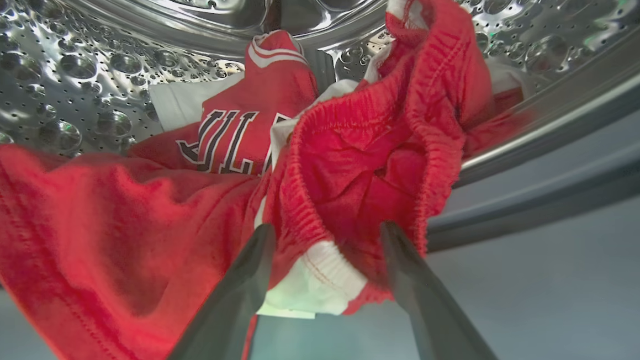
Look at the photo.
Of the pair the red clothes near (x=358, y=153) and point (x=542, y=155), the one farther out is the red clothes near (x=358, y=153).
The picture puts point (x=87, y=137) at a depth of 217 mm.
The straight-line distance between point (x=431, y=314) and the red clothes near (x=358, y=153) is 68 mm.
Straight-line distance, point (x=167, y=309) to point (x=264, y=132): 112 mm.
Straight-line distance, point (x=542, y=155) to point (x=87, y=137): 295 mm.
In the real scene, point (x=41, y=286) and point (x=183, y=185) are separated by 61 mm, point to point.
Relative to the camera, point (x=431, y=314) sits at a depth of 65 mm.
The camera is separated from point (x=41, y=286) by 94 mm.
